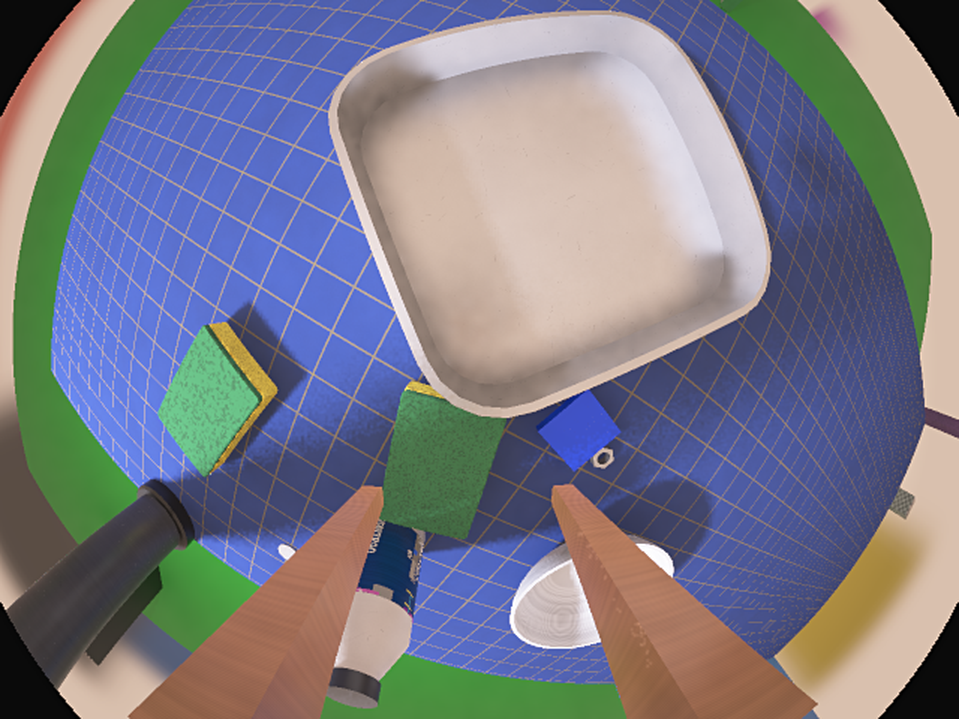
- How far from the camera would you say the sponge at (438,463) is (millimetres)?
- 208 mm
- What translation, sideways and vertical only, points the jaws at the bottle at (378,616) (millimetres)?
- Left 51 mm, down 96 mm
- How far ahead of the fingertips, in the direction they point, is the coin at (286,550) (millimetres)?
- 124 mm
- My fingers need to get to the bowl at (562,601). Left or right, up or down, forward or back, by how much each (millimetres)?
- Right 90 mm, down 208 mm, forward 118 mm
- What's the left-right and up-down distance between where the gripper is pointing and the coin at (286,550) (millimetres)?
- Left 177 mm, down 155 mm
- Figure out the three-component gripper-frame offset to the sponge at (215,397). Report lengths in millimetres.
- Left 188 mm, up 8 mm, forward 91 mm
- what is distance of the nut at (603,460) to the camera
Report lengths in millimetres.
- 238 mm
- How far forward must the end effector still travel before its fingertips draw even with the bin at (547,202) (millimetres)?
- 111 mm
